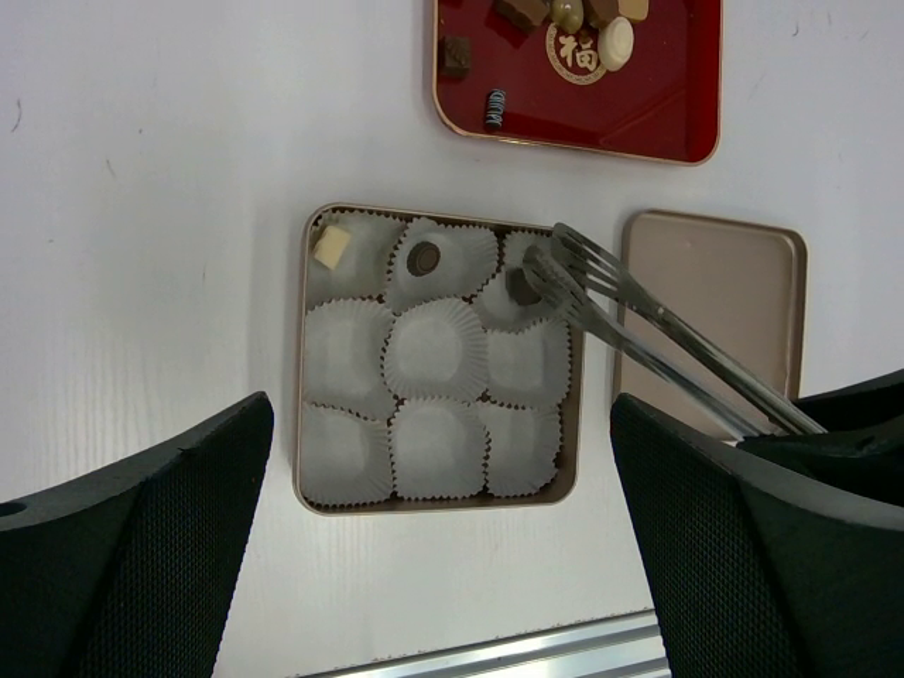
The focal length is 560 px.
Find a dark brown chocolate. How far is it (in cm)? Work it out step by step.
Position in the image: (456, 48)
Opposite edges: (455, 37), (455, 76)
Apparent span = 76 - 37 = 39 px
Actual span ≈ 2.7 cm
Distance = focal length × actual span / apparent span = 560 × 2.7 / 39 = 38.8 cm
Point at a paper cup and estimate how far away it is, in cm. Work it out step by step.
Position in the image: (438, 437)
Opposite edges: (438, 399), (438, 497)
Apparent span = 497 - 399 = 98 px
Actual span ≈ 6.6 cm
Distance = focal length × actual span / apparent span = 560 × 6.6 / 98 = 37.7 cm
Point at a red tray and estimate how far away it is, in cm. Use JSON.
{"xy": [654, 109], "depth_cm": 44.3}
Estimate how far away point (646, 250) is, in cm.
44.4
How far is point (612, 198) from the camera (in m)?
0.43
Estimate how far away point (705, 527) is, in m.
0.10
